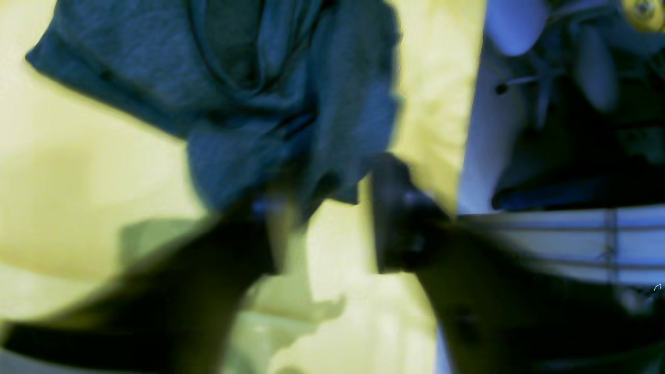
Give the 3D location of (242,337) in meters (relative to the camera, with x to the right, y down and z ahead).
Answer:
(-0.064, 0.099, 0.190)

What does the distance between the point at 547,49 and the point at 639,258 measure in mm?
2708

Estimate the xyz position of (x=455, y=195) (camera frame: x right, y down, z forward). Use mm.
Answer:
(128, 6, 307)

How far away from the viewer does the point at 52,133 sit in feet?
0.491

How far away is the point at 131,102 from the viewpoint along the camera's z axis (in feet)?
0.532

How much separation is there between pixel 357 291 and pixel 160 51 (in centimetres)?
21.1

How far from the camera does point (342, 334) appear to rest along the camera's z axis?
8.74 inches

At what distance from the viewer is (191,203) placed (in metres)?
0.176

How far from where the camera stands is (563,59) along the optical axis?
212.3 centimetres

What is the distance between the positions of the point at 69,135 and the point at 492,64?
2375 mm

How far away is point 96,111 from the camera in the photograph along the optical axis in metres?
0.160

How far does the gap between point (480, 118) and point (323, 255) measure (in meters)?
1.998

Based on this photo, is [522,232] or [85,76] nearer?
[85,76]

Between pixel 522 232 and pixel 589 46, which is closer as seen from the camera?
pixel 522 232

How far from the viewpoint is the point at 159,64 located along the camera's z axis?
0.155 metres

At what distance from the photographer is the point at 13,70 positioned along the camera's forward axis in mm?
144

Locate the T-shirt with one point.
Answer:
(292,77)
